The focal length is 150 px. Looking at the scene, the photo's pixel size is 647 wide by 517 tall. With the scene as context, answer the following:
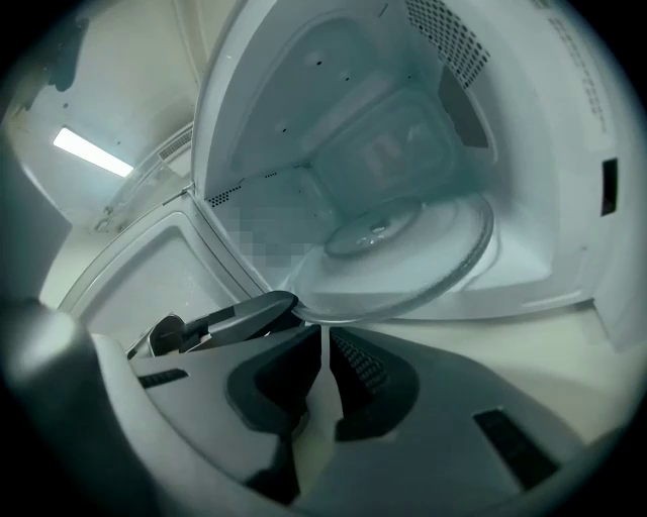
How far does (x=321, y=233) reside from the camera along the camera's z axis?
333 mm

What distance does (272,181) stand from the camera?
0.868 ft

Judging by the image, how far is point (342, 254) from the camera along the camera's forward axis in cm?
20.3

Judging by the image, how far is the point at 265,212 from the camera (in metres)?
0.25

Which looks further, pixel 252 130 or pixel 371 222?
pixel 371 222

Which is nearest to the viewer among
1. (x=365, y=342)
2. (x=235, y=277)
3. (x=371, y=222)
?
(x=365, y=342)

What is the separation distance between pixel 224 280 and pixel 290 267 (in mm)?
107

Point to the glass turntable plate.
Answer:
(404, 257)

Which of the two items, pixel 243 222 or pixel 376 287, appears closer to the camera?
pixel 376 287

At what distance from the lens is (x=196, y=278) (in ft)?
0.57

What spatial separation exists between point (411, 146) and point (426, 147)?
2.5 cm

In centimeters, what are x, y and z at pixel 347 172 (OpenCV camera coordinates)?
(4.8, -18.3, 31.1)

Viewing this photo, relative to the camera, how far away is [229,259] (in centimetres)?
19.9

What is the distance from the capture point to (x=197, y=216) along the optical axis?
175 millimetres

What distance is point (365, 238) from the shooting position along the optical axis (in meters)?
0.21

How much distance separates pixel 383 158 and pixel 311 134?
0.14 m

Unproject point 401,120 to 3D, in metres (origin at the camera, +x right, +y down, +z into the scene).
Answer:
(0.130, -0.230, 0.194)
